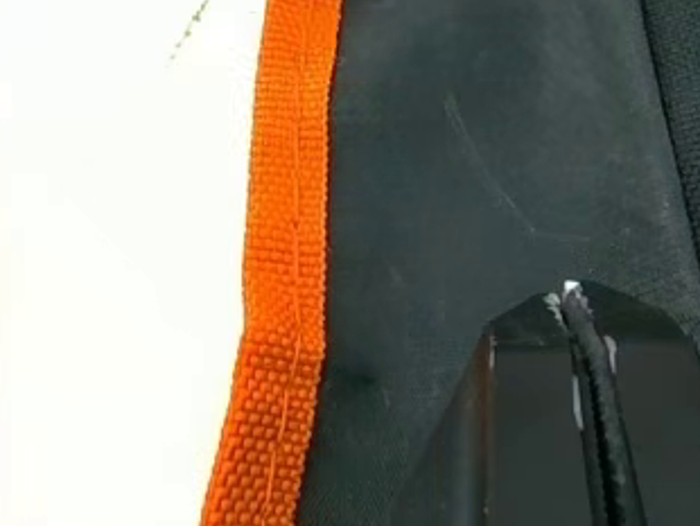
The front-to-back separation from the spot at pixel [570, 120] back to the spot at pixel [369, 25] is 0.023 m.
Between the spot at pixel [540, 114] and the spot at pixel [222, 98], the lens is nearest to the spot at pixel [540, 114].
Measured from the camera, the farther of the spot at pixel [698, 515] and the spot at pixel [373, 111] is the spot at pixel [373, 111].
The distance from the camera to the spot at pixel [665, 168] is 0.105 m.
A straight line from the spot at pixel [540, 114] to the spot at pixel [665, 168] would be 0.020 m long.
